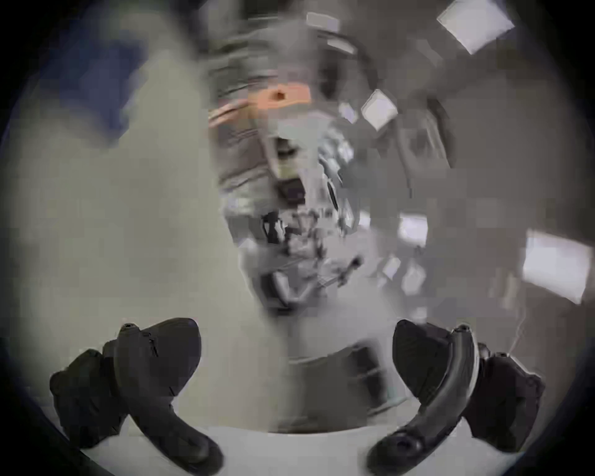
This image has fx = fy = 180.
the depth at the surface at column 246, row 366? 51.0 centimeters.
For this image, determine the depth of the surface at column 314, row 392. 73.3 centimeters.
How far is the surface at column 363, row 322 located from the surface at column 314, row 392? 205.2 centimeters.
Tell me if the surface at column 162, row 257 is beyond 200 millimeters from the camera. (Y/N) Y.
